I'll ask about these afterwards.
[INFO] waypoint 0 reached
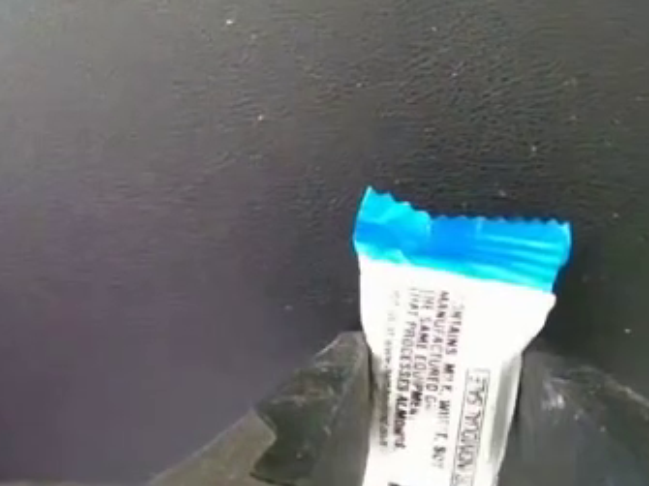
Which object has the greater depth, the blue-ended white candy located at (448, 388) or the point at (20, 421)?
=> That would be the point at (20, 421).
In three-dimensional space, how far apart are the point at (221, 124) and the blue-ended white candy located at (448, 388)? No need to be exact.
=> Close to 54 mm.
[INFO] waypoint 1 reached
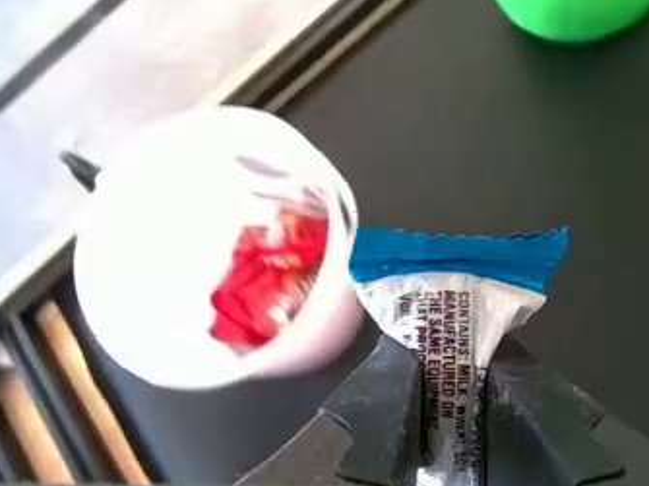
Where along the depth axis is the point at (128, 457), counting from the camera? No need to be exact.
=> It's roughly 430 mm from the lens.
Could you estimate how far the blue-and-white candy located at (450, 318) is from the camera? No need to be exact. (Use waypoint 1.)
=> About 96 mm from the camera.
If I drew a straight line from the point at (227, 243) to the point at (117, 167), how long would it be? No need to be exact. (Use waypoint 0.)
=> I'd say 22 mm.
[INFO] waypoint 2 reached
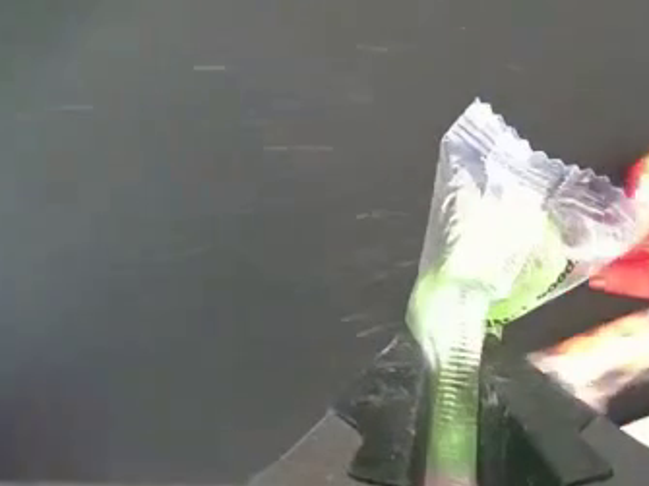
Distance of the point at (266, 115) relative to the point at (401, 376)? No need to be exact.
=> Straight line: 173 mm.
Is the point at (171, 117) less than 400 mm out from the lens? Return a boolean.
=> True
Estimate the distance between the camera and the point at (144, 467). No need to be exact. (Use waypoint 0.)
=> It's roughly 121 mm from the lens.
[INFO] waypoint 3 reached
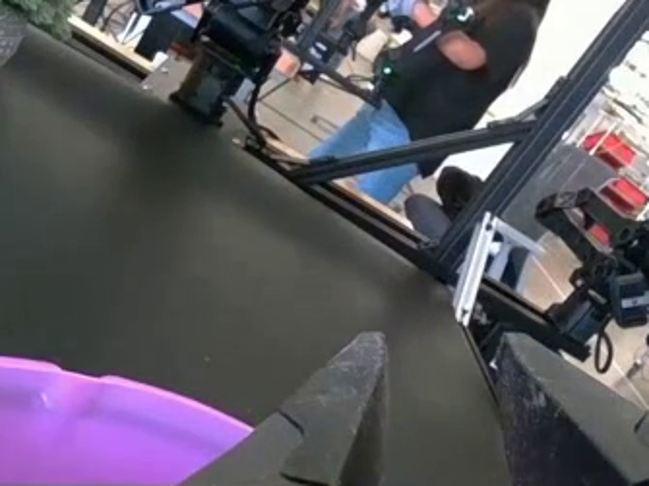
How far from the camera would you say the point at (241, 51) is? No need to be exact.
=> 700 mm from the camera.
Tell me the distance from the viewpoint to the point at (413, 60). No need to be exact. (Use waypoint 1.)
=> The depth is 456 mm.
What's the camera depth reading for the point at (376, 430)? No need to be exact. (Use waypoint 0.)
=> 100 mm, roughly.
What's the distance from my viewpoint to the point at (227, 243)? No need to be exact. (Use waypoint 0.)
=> It's 106 mm away.
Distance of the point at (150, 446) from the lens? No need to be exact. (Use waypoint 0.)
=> I'd say 120 mm.
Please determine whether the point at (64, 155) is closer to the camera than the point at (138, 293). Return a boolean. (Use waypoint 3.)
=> False
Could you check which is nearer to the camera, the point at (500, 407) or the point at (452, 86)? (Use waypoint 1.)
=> That would be the point at (500, 407).
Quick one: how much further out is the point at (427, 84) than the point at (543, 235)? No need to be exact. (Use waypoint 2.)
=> 141 mm farther.
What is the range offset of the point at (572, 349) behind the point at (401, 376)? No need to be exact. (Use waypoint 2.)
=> 162 mm, approximately.
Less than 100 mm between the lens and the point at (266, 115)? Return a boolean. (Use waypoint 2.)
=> False
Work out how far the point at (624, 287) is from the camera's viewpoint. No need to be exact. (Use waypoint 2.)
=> It's 254 mm away.
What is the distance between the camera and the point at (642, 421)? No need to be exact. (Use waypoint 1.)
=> Depth: 332 mm.
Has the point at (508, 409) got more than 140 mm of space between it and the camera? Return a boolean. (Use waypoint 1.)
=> False
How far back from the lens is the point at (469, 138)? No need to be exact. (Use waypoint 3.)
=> Approximately 752 mm.
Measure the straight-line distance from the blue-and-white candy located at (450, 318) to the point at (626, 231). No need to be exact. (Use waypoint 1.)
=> Estimated: 318 mm.
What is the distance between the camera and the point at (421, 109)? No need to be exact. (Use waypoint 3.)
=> Somewhere near 1977 mm.
